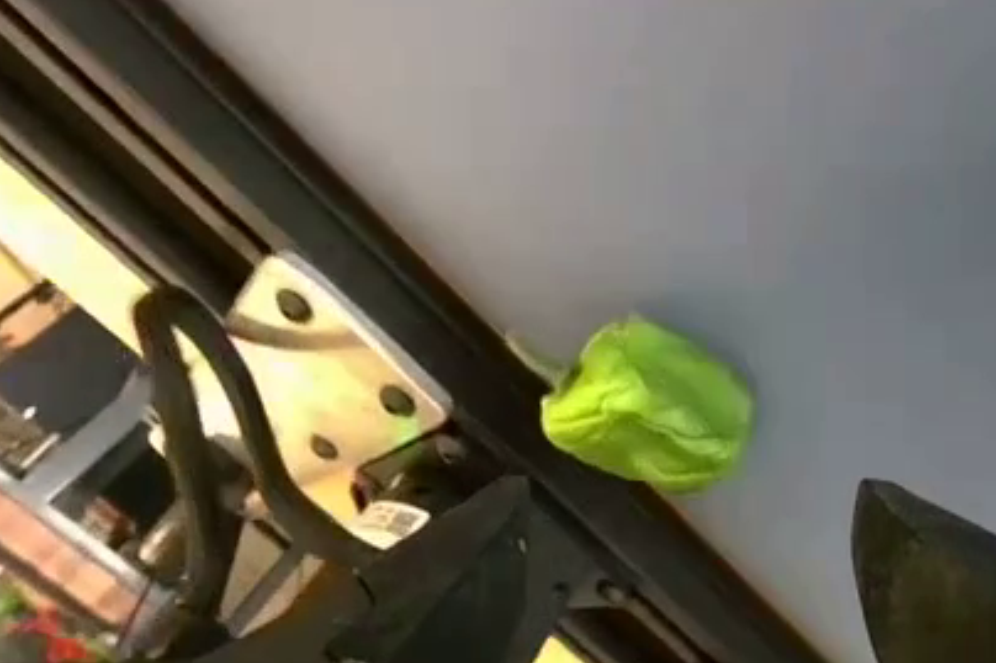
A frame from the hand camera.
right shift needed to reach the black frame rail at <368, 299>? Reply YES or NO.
NO.

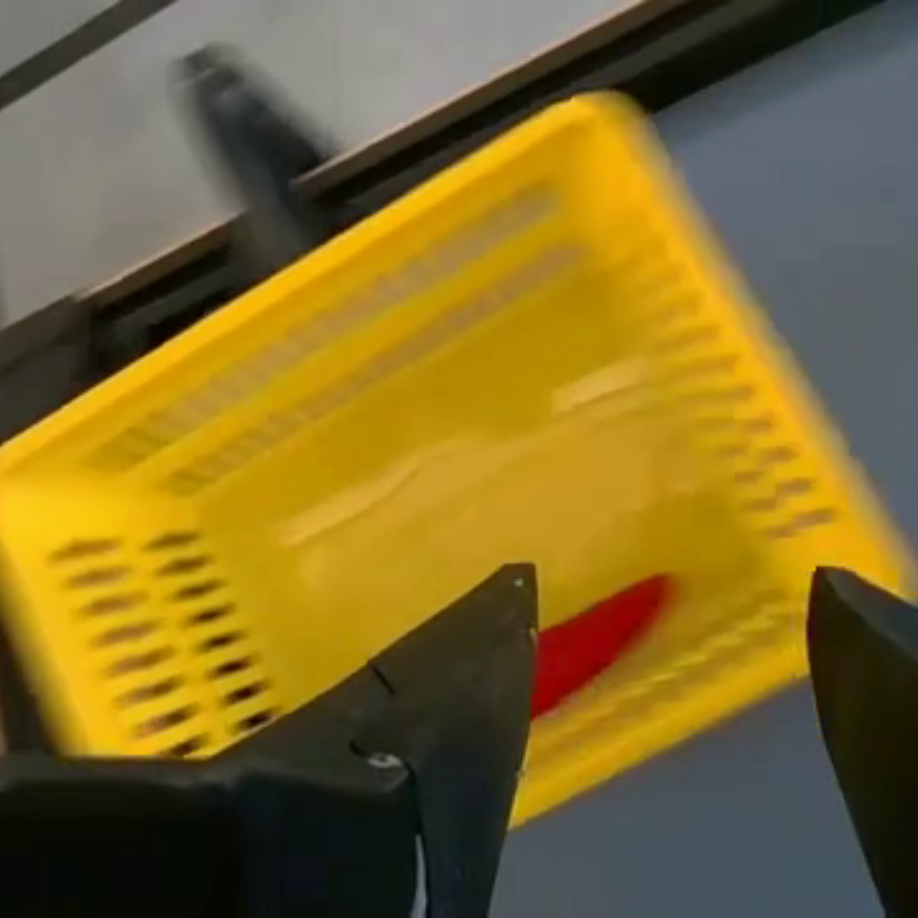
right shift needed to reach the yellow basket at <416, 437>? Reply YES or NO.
NO.

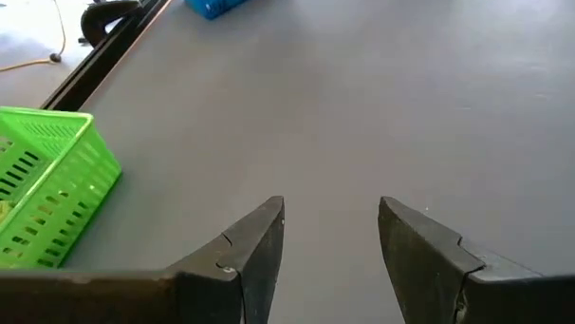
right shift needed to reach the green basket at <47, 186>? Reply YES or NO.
NO.

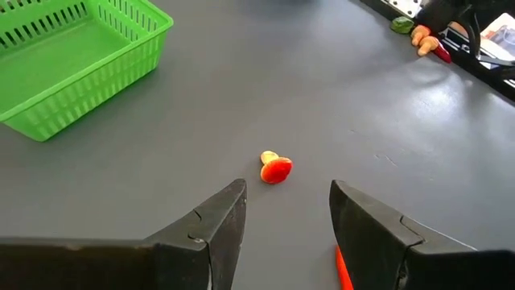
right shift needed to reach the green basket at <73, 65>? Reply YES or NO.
NO.

